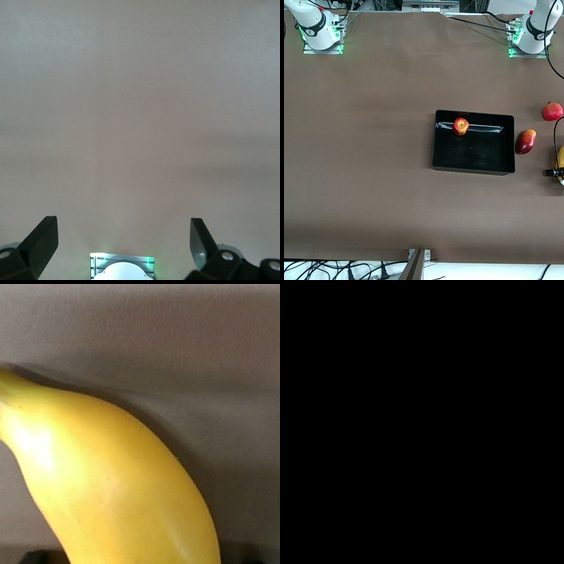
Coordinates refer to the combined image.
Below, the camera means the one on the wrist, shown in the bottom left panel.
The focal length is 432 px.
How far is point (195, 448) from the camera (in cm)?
12.9
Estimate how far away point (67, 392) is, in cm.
12.0
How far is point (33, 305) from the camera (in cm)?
12.3
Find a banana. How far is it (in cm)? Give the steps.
Pixel: (123, 522)
Endpoints: (56, 534), (177, 460)
Apparent span = sqrt((177 - 56)^2 + (534 - 460)^2) = 142 px
Physical span: about 3.6 cm
Distance from the camera = focal length * physical span / apparent span = 432 * 3.6 / 142 = 11.0 cm
